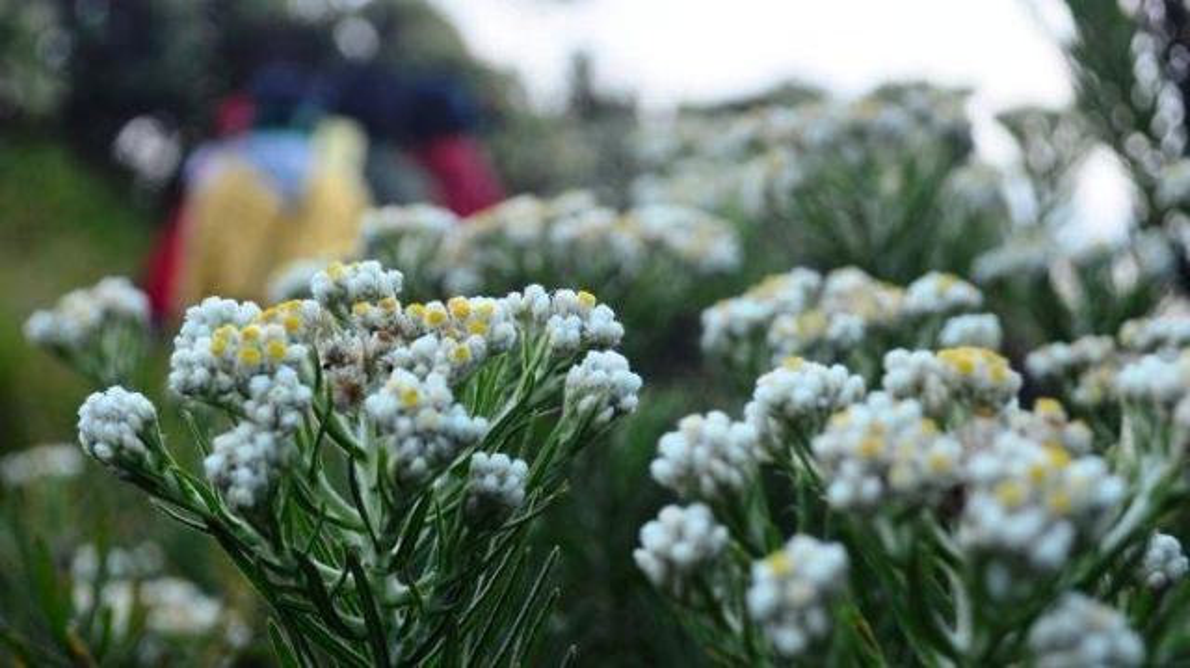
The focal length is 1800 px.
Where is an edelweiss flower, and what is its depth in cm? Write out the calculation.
Position in the image: (885, 454)
Edge pixels: (815, 453), (962, 456)
Span in pixels = sqrt((962 - 815)^2 + (456 - 453)^2) = 147 px
Physical span ≈ 4.2 cm
Distance from the camera = focal length * physical span / span in pixels = 1800 * 4.2 / 147 = 51.4 cm
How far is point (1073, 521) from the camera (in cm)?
50.0
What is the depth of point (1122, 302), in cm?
68.0
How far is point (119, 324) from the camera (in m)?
0.690
